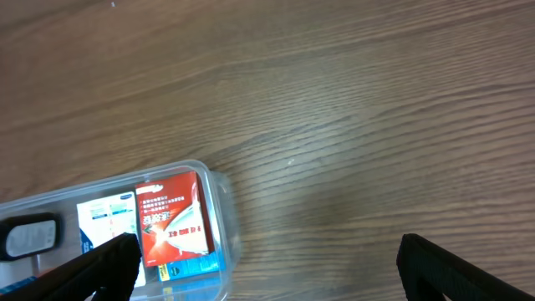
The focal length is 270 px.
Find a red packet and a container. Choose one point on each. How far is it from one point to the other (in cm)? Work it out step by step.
Red packet: at (175, 227), depth ≈ 27.9 cm
Container: at (206, 287), depth ≈ 29.6 cm
Difference in the image plane ≈ 7.6 cm
Depth difference = 29.6 − 27.9 = 1.7 cm
Straight-line distance = √(difference in the image plane² + depth difference²) = √(7.6² + 1.7²) = 7.8 cm
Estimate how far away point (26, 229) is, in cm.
32.8
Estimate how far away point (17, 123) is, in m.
0.411
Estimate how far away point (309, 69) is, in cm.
34.0
